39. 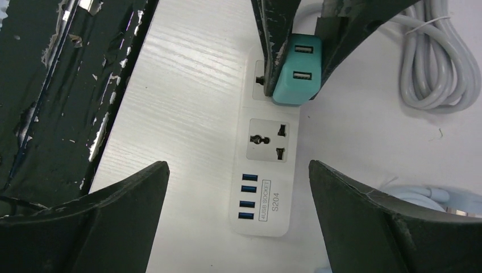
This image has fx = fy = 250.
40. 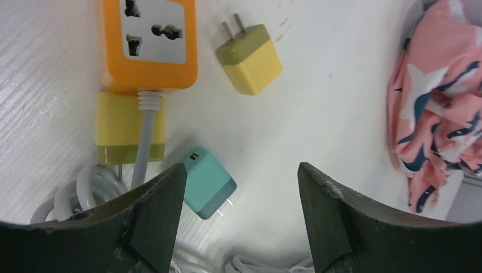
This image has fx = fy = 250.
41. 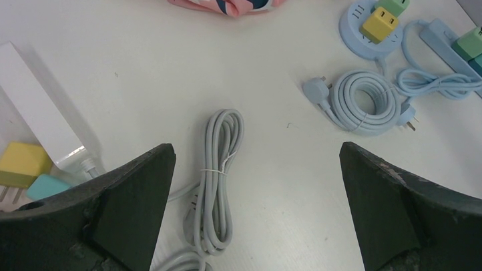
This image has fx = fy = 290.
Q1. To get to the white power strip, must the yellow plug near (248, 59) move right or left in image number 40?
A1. left

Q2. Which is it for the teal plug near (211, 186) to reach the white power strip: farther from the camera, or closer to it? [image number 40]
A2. closer

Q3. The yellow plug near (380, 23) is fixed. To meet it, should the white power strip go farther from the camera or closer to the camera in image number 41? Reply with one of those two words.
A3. farther

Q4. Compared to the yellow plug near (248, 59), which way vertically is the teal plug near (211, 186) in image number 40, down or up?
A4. down

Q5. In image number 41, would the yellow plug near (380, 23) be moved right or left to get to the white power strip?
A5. left

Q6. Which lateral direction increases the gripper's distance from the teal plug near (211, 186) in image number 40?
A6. right

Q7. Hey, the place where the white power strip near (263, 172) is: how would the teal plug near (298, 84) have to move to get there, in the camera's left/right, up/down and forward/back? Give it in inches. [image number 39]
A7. left by 0.7, then down by 2.5, then forward by 1.7

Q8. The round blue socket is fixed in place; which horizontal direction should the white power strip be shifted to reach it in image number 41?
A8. right

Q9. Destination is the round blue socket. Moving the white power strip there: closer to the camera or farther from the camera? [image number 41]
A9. farther

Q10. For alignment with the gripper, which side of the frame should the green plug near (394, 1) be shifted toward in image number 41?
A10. left

